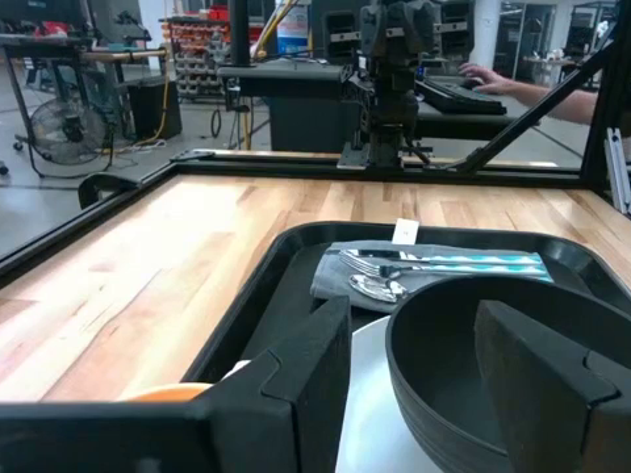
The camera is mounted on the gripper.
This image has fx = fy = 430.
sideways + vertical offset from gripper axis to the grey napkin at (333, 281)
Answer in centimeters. 5.2 cm left / 12.1 cm down
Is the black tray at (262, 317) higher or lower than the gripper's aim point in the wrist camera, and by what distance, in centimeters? 14.9 cm down
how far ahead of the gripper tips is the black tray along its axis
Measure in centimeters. 25.6 cm
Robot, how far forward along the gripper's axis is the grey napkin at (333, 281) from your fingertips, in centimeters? 27.6 cm
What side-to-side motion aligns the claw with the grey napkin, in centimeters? 5.2 cm left
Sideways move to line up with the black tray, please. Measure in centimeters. 11.8 cm left
